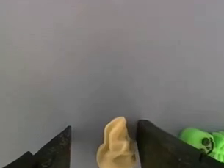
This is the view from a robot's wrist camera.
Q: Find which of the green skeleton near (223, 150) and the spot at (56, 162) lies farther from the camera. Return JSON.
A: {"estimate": "green skeleton near (223, 150)"}
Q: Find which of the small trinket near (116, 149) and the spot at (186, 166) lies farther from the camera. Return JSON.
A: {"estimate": "small trinket near (116, 149)"}
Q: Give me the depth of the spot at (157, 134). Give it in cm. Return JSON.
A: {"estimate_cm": 9.1}
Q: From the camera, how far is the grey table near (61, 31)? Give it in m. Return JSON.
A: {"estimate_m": 0.100}
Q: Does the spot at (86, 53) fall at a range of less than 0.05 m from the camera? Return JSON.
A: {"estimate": false}
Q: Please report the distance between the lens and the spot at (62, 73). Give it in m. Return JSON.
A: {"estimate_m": 0.102}
